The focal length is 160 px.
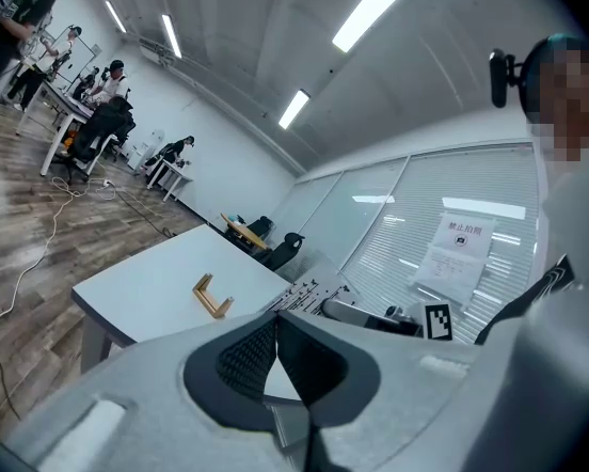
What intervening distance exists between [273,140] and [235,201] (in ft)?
6.38

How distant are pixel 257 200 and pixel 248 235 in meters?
2.44

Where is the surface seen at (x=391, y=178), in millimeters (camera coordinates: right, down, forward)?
(971, -560, 1453)

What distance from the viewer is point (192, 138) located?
3.29 metres

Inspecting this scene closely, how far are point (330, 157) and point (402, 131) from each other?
189.2cm

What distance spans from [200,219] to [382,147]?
4.37 m

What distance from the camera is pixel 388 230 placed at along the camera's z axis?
114.0 cm

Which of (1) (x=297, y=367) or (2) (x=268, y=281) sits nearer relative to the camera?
(1) (x=297, y=367)

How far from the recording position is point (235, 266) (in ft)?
2.57

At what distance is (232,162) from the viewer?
13.154ft

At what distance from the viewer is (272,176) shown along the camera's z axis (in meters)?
4.44

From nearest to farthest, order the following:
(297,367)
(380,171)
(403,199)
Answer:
1. (297,367)
2. (403,199)
3. (380,171)

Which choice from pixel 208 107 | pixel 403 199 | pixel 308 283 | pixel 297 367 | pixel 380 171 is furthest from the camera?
pixel 208 107

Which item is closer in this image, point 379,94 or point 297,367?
point 297,367

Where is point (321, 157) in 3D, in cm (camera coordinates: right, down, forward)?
(73.1, -203.1, 393.5)

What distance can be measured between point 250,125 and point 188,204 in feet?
8.82

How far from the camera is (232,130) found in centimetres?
382.0

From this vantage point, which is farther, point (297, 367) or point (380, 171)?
point (380, 171)

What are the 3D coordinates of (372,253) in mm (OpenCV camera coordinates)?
(580, 131, 1143)

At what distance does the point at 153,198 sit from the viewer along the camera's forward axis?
2.65 meters

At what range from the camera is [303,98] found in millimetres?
2046

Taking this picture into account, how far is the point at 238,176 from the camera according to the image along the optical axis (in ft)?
13.58

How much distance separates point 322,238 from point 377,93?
8.188 ft
